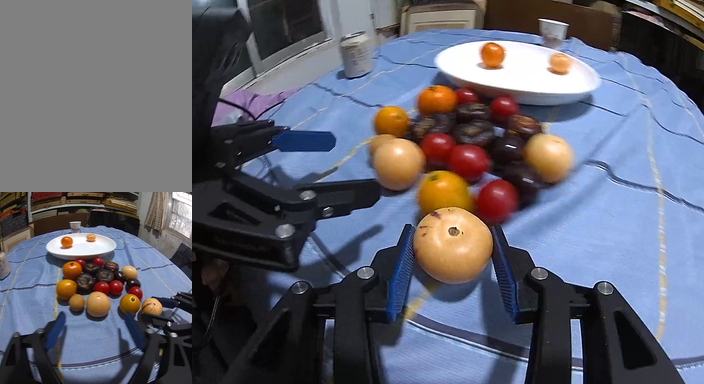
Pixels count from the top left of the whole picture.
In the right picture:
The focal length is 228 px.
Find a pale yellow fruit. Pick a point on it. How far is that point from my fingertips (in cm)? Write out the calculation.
Where the fingertips would meet: at (455, 236), depth ≈ 12.9 cm
Pale yellow fruit: at (452, 244), depth ≈ 10.1 cm
Forward = object depth - fingertip depth = 10.1 - 12.9 = -2.8 cm
Right of the fingertips ≈ -0.1 cm
Down from the fingertips ≈ -0.4 cm
Straight-line distance = sqrt(forward^2 + right^2 + down^2) = sqrt((-2.8)^2 + (-0.1)^2 + (-0.4)^2) = 2.8 cm
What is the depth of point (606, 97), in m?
0.299
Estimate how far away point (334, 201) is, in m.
0.102
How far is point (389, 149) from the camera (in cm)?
16.7
